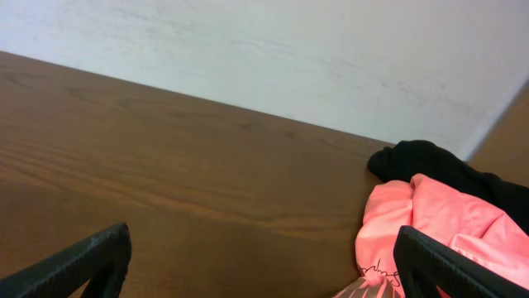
Q1. Estimate how far from the lens the pink garment near (467, 223) is.
A1. 29.6 cm

Q2. Side of the pink garment near (467, 223) with respect to the end effector: left or right?
A2. right

